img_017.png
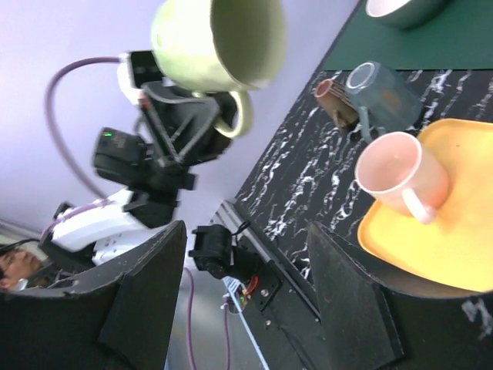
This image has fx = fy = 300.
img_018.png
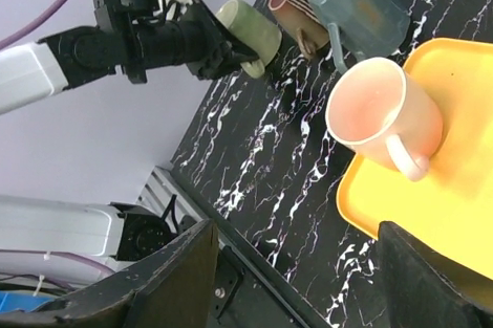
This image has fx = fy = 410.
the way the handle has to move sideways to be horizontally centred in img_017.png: left.
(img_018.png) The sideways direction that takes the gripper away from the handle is left.
